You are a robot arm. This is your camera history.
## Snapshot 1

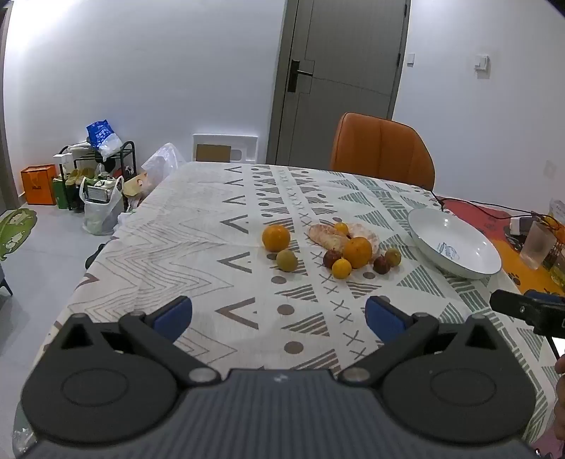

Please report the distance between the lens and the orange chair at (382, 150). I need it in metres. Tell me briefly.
Roughly 0.936 metres.

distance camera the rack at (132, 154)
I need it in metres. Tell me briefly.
Maybe 1.658 metres.

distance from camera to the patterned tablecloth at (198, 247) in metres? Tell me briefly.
That's 0.342 metres.

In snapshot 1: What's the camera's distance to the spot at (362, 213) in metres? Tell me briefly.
The spot at (362, 213) sits about 0.491 metres away.

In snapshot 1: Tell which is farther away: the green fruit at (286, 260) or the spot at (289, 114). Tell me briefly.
The farther one is the spot at (289, 114).

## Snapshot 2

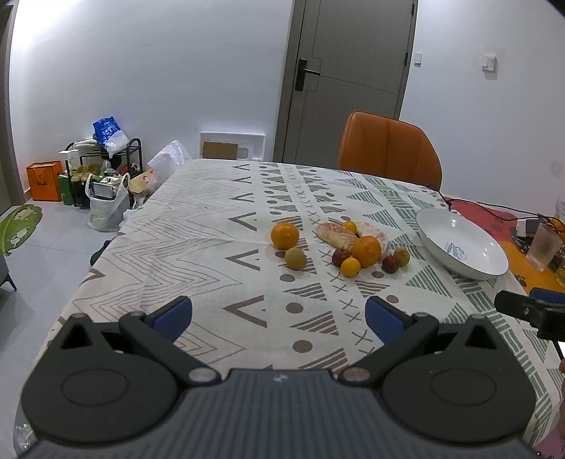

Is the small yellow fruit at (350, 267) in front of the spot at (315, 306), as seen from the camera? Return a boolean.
false

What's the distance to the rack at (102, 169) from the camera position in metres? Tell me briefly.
Roughly 1.557 metres.

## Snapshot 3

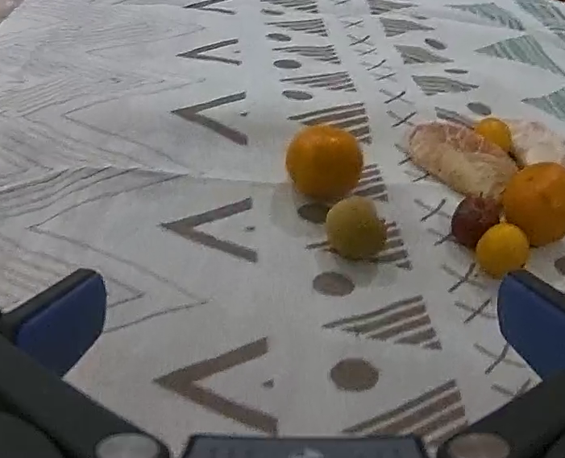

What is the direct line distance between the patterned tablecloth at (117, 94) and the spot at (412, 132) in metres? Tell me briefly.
approx 0.178 metres

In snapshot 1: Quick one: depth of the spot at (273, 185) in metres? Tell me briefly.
That's 0.546 metres.

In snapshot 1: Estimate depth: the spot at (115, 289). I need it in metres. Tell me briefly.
0.252 metres.

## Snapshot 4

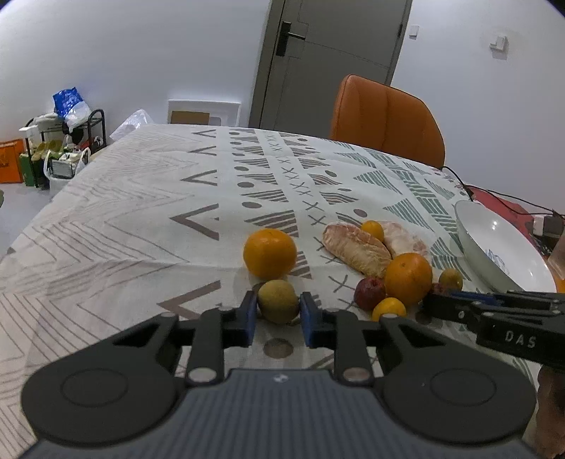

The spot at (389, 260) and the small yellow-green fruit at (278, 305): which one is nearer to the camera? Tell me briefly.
Should be the small yellow-green fruit at (278, 305).

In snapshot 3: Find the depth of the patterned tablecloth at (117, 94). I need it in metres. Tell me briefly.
The depth is 0.341 metres.

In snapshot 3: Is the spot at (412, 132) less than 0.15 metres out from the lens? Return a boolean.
false

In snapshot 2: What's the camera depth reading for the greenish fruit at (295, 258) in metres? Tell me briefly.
0.320 metres.

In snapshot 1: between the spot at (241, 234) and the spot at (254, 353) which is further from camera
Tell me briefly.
The spot at (241, 234) is the farther one.

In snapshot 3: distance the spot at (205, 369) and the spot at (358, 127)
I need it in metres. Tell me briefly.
It comes to 0.183 metres.

